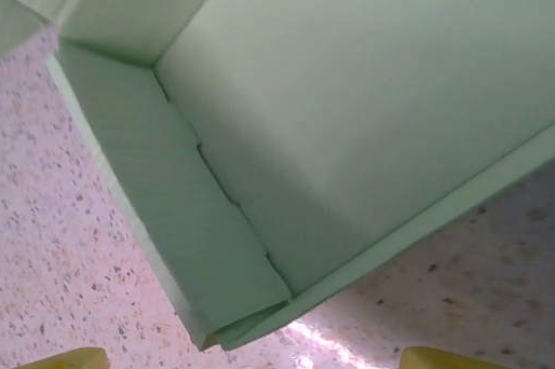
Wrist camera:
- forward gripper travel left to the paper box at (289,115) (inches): 2.3
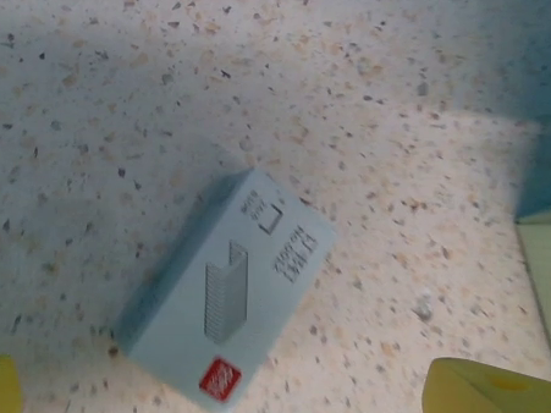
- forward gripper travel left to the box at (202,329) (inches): 0.8
